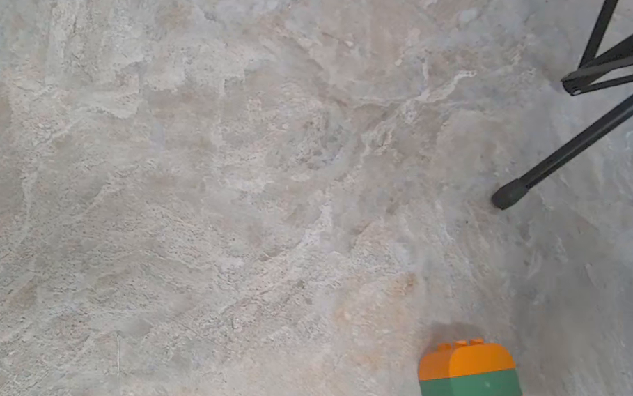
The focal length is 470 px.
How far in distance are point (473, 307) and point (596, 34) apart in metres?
0.299

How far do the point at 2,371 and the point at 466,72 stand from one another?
1.584 ft

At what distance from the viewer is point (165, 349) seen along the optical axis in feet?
0.925

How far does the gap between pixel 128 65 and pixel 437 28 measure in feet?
1.059

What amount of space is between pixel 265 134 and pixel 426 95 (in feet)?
0.588

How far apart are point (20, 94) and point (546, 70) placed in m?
0.530

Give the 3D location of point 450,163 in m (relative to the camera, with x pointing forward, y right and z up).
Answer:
(0.474, 0.112, 0.025)

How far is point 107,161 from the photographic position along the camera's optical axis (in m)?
0.309

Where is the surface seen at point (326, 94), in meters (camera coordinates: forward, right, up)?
(0.428, 0.003, 0.080)

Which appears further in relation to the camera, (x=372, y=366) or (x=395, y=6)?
(x=395, y=6)

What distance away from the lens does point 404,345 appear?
377mm

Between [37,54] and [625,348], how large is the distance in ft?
1.816

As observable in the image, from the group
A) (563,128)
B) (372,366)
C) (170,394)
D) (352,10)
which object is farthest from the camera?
(563,128)

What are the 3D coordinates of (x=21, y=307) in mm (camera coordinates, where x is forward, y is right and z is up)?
(246, -178, -61)

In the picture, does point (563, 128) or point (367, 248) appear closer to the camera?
point (367, 248)

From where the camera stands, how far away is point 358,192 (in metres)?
0.409

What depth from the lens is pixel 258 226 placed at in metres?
0.352

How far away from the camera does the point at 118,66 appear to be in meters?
0.335

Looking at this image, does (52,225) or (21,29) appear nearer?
(52,225)

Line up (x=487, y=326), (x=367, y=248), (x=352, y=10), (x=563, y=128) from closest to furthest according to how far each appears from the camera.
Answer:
(x=367, y=248), (x=487, y=326), (x=352, y=10), (x=563, y=128)

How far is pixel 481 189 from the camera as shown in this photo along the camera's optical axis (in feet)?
1.582

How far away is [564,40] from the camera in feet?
2.071

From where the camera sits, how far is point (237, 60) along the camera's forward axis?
1.288ft
